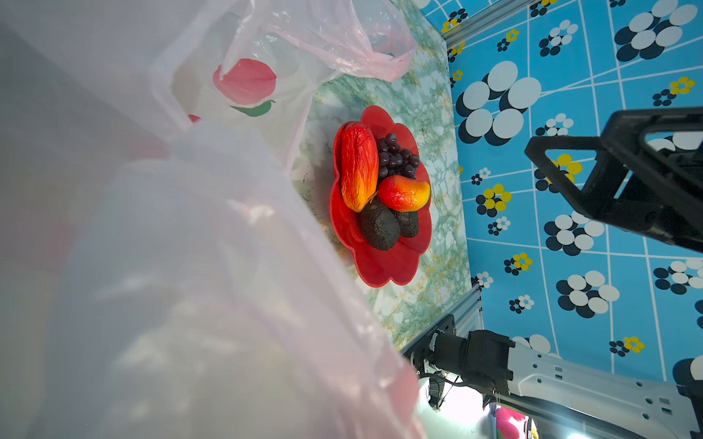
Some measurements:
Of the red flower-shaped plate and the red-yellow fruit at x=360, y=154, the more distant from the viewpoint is the red flower-shaped plate.
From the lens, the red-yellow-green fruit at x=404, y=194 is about 35.5 cm away.
